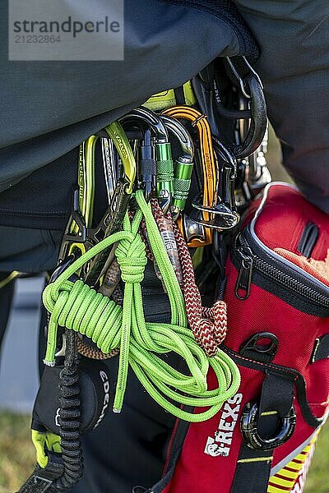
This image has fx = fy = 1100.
> the camera and the rope knot located at (132,259) more than 50 centimetres apart?
yes
> I want to know how far the zipper pull is from the camera. No need to be exact. Tell me briefly.
Depth: 117 centimetres.
> The rope knot located at (132,259) is how far from the spot at (291,60)? No need to be exact. Tell me briefly.
Just about 26 centimetres.
> Identify the one closer to the camera: the spot at (213,272) or the spot at (291,60). Tell me briefly.
It looks like the spot at (291,60) is nearer.
> Checking: how far is the black carabiner located at (254,433) from my camera right now? No need to be exact. Tell me briefly.
120 centimetres.
